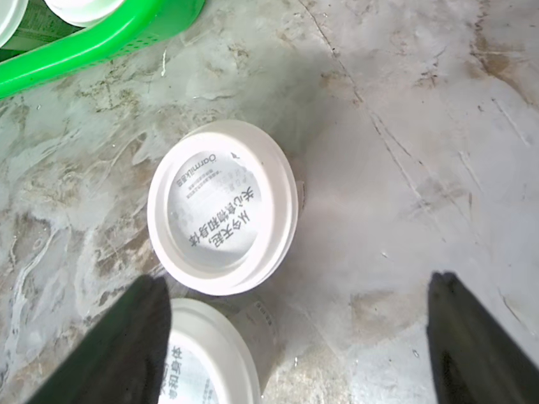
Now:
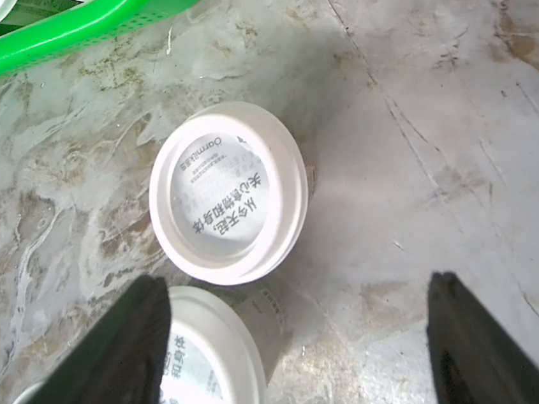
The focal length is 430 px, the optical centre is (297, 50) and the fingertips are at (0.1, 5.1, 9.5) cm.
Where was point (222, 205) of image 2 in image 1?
[216, 218]
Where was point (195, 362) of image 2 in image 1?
[192, 371]
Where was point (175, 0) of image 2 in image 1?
[170, 25]
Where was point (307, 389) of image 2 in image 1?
[299, 399]
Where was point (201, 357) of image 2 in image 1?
[198, 366]
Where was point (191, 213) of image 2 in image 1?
[187, 227]
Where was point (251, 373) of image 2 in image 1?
[246, 382]
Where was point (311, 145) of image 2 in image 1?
[301, 161]
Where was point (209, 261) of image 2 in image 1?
[205, 272]
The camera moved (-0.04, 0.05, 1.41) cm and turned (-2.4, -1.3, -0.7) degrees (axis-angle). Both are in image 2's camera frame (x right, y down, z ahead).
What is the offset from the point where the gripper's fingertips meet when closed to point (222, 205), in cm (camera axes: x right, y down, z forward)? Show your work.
Same point in image 1: (216, 218)
Lens distortion: small
With the camera's turn undone = (216, 218) rotated by (2.4, 1.3, 0.7) degrees = (225, 196)
Parallax in y = 196 - 205 = -9 px, too small to triangulate
Estimated depth ≈ 19.1 cm
Right of the camera ≈ -3.4 cm
Down from the camera ≈ 6.4 cm
Offset = (right, down, depth) - fingertips = (-3.4, 6.4, 19.1) - (0.1, 5.1, 9.5) = (-3.5, 1.3, 9.6) cm
Is that point where the fingertips would close? no
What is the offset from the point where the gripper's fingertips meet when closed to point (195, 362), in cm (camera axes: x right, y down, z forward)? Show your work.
Same point in image 1: (192, 371)
Lens distortion: small
With the camera's turn undone = (192, 371) rotated by (2.4, 1.3, 0.7) degrees = (202, 341)
Parallax in y = 341 - 362 = -21 px
Pixels from centre = 341 - 50 = 291 px
Depth = (focal length · move down - pixels from centre · move ahead) / parallax = (430 · 0.05 - 291 · 1.41) / (-21) = (21.5 - 410.31) / (-21) = -388.81 / (-21) = 18.5 cm
Right of the camera ≈ -4.4 cm
Down from the camera ≈ 12.5 cm
Offset = (right, down, depth) - fingertips = (-4.4, 12.5, 18.5) - (0.1, 5.1, 9.5) = (-4.5, 7.4, 9.0) cm
Is that point where the fingertips would close? no
